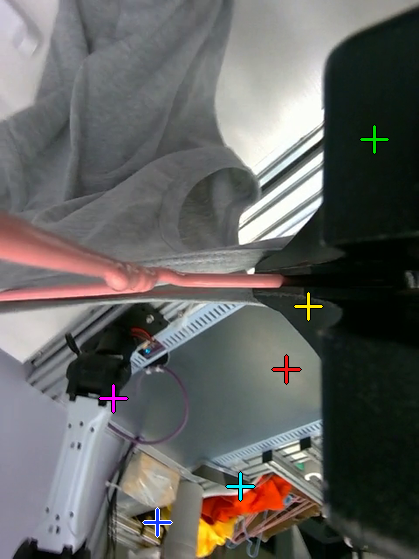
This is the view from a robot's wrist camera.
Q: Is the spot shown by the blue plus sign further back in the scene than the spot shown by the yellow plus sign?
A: yes
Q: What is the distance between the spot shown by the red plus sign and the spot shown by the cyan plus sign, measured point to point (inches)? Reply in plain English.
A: Somewhere around 19 in.
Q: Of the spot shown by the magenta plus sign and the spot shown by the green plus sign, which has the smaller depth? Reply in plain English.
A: The spot shown by the green plus sign sits closer.
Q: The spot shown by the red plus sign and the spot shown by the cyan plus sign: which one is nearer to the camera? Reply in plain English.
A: It's the spot shown by the red plus sign.
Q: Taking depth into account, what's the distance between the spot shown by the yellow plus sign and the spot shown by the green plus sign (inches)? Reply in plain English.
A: About 2 in, straight-line.
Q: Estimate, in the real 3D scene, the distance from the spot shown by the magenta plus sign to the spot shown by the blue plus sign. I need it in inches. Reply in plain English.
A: Best guess: 37 in.
